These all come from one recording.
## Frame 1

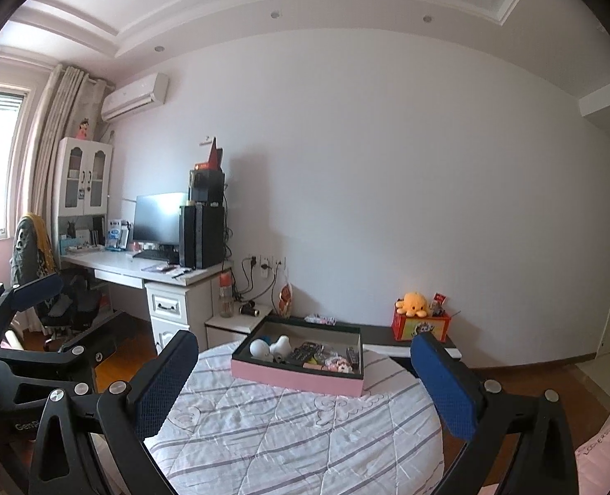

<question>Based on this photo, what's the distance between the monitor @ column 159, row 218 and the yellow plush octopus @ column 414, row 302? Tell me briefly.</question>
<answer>approx 5.6 ft</answer>
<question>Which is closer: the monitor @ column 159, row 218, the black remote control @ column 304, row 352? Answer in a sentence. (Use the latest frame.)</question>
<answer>Pretty sure it's the black remote control.</answer>
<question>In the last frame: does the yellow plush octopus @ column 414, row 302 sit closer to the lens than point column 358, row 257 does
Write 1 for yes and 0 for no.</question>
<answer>1</answer>
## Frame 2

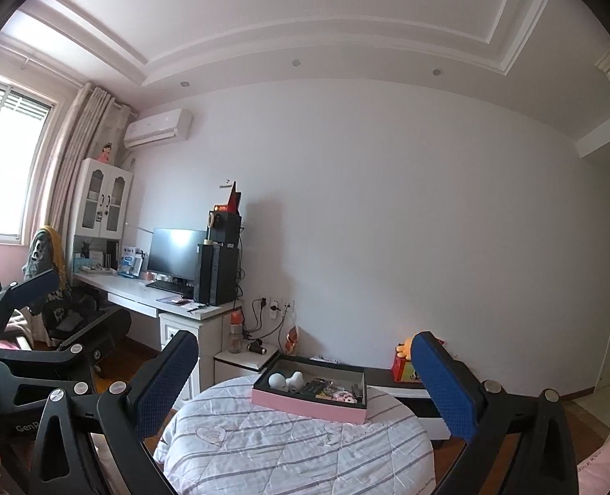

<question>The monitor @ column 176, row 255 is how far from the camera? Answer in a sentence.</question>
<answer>It's roughly 5.5 ft from the lens.</answer>
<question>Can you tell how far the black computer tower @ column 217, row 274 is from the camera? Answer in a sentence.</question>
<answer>Its depth is about 4.7 ft.</answer>
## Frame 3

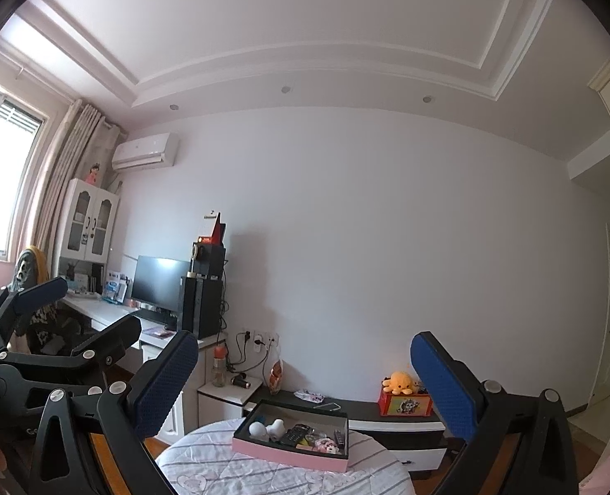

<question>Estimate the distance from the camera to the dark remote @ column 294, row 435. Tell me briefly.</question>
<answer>Roughly 1.7 ft.</answer>
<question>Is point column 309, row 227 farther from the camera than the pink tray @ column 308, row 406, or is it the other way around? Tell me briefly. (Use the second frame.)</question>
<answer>Point column 309, row 227.</answer>
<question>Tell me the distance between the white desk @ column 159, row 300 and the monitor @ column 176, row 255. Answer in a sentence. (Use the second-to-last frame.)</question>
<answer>I get 1.5 ft.</answer>
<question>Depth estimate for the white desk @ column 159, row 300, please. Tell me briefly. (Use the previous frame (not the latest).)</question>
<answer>Looks like 4.3 ft.</answer>
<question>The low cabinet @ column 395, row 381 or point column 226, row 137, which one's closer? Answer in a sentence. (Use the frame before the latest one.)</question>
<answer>That's the low cabinet @ column 395, row 381.</answer>
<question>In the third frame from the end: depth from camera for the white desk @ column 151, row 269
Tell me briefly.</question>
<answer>4.1 ft, roughly.</answer>
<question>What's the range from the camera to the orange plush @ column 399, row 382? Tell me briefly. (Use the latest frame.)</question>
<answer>4.1 ft from the camera.</answer>
